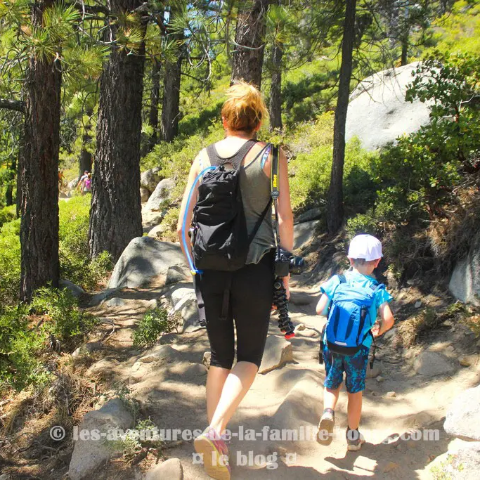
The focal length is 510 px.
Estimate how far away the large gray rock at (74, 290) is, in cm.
660.5
